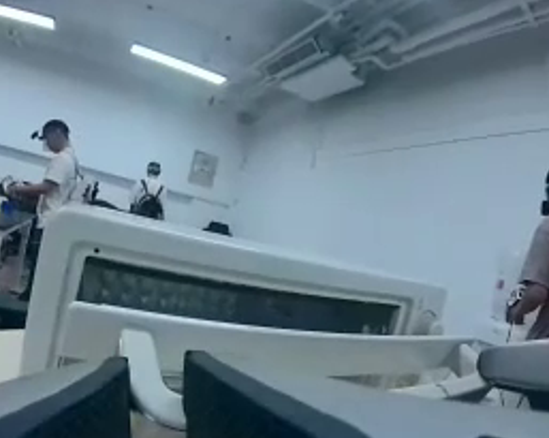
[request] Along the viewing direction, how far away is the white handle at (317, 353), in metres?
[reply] Its depth is about 0.17 m.
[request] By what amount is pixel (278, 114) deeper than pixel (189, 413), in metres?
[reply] Something like 4.90 m.
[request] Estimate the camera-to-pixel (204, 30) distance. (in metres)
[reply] I'd say 3.61 m.
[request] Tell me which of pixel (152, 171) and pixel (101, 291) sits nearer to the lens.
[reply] Going with pixel (101, 291).
